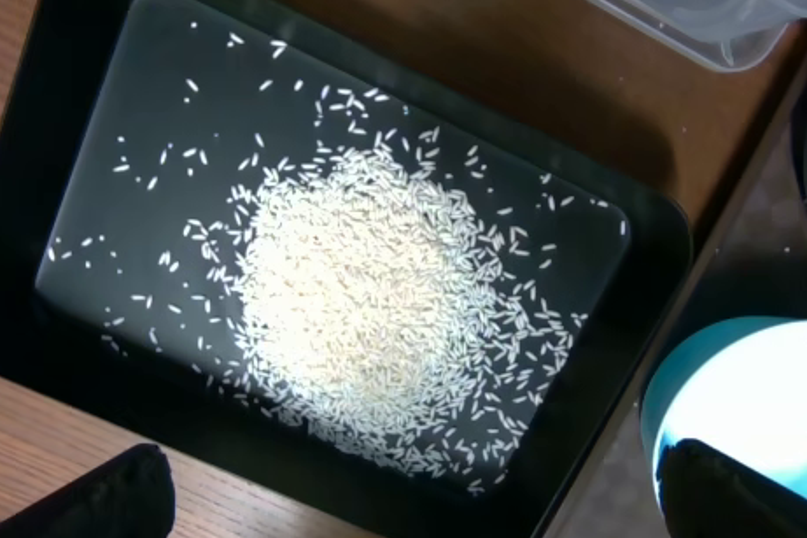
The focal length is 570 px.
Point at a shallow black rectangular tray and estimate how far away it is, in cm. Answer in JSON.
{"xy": [20, 340], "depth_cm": 26.0}
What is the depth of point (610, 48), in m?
0.249
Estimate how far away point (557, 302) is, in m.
0.270
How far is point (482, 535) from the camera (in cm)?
27.5
